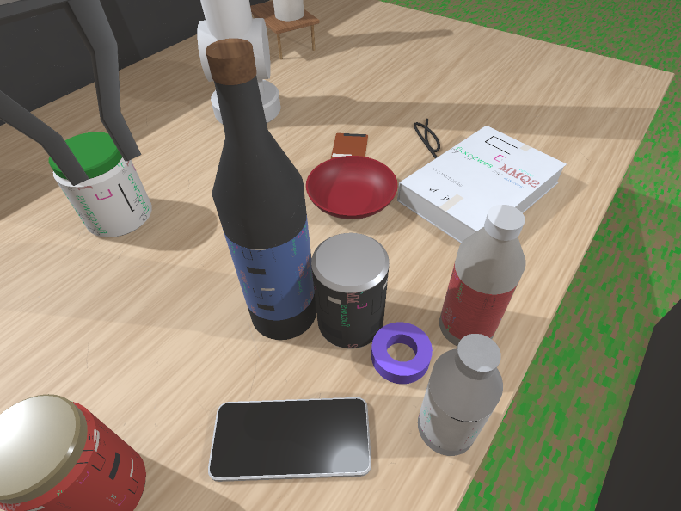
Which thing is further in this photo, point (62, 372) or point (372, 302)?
point (62, 372)

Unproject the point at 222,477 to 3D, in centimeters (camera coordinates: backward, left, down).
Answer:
(-38.7, 10.4, 19.5)

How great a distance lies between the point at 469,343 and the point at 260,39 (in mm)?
569

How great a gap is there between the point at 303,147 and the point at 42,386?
477mm

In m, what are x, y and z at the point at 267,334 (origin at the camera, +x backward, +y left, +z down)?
(-0.481, 0.079, 0.086)

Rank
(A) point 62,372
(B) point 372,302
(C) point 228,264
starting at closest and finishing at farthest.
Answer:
1. (B) point 372,302
2. (A) point 62,372
3. (C) point 228,264

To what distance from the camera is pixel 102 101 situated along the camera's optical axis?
26.5cm

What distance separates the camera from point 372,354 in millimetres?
453

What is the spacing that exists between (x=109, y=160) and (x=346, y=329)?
346mm

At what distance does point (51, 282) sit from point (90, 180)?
139 mm

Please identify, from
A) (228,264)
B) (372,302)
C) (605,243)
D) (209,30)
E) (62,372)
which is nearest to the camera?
(372,302)

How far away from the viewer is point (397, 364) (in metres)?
0.44

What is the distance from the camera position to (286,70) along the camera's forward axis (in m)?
0.89

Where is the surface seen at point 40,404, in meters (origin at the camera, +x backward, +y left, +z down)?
(-0.310, 0.211, 0.105)

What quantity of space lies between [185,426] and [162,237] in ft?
0.87

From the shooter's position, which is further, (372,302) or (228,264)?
(228,264)

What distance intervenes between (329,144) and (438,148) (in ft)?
0.58

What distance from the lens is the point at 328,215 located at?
0.61m

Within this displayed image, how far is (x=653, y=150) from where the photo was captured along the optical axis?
1.79 metres

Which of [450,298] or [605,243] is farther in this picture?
[605,243]

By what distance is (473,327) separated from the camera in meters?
0.44

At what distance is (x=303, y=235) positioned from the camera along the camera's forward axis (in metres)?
0.39

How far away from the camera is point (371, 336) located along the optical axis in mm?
467
